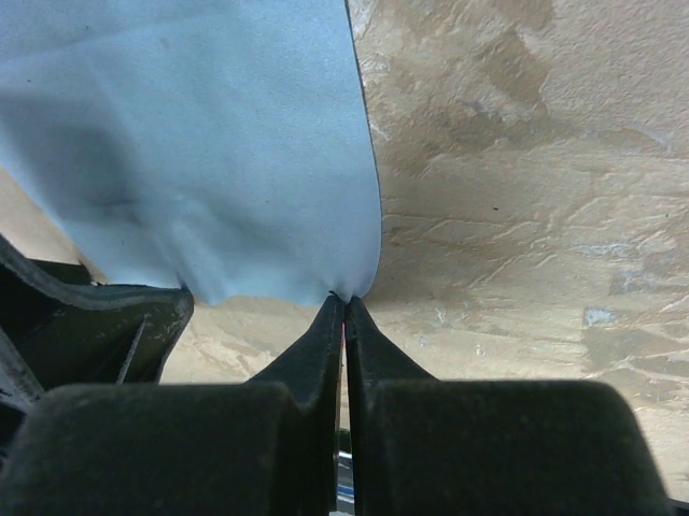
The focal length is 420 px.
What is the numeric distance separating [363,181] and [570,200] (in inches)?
2.01

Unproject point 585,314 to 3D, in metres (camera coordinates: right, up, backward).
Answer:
(0.070, -0.015, -0.126)

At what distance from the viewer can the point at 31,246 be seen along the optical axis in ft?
0.600

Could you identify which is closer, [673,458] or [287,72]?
[287,72]

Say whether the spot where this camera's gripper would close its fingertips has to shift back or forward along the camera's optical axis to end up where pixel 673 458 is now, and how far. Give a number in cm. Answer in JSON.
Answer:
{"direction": "forward", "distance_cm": 1.9}

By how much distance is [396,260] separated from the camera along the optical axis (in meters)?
0.130

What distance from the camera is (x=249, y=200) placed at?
0.127 meters

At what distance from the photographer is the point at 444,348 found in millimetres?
156

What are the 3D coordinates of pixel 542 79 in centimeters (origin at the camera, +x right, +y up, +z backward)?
(3.8, 3.7, -8.3)

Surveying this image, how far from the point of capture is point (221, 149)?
0.116m

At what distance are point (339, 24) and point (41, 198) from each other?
132 millimetres

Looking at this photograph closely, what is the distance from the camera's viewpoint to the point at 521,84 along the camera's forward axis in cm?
8.5

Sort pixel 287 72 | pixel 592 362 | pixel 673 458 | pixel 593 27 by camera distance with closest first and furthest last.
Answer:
pixel 593 27 < pixel 287 72 < pixel 592 362 < pixel 673 458

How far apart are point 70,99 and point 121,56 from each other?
0.084 feet

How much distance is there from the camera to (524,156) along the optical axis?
96 millimetres

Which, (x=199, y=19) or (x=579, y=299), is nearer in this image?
(x=199, y=19)

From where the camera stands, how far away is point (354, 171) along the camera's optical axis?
0.111 m

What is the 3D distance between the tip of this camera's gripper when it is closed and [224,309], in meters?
0.059

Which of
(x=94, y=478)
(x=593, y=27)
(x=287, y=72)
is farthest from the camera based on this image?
(x=287, y=72)

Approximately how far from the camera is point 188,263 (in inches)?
6.20

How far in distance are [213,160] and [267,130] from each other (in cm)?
2.1

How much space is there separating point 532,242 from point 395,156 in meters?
0.043

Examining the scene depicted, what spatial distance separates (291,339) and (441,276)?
0.079 meters

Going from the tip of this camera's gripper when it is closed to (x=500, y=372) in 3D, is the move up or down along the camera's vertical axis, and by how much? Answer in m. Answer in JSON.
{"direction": "down", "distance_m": 0.025}

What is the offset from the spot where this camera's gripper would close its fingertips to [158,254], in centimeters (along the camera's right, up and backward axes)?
(-7.1, 1.9, -0.9)

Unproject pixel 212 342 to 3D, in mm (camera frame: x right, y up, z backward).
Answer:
(-66, -38, -201)

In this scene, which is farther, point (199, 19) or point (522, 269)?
point (522, 269)
